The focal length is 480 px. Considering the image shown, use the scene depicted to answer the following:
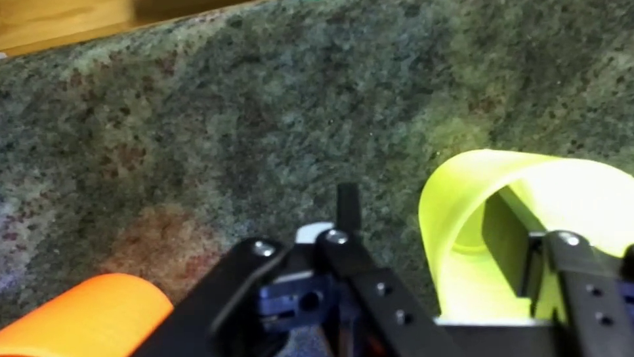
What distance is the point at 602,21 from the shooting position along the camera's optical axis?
0.702ft

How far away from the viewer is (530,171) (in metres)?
0.152

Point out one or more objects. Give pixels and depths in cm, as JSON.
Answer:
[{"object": "cup", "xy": [459, 201], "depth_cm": 15.9}]

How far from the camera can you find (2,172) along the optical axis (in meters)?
0.229

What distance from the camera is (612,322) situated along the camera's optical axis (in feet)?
0.283

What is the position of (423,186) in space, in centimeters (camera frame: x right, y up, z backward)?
(5.1, -0.4, -23.0)

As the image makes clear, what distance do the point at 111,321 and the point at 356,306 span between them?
0.132 meters

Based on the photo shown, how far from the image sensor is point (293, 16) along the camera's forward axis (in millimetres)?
214

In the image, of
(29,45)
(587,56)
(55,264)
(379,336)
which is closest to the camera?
(379,336)

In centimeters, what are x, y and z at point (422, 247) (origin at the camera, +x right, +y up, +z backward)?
(5.2, -3.4, -23.7)

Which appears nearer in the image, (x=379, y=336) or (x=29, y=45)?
(x=379, y=336)

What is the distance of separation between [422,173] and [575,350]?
153mm

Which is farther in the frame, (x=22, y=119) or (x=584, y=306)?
(x=22, y=119)

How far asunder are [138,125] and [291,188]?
2.98 inches

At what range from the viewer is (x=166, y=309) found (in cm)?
22.9

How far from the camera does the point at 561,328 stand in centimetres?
9.1

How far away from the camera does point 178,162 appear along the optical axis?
0.747 feet

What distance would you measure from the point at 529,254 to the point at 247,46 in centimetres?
14.8
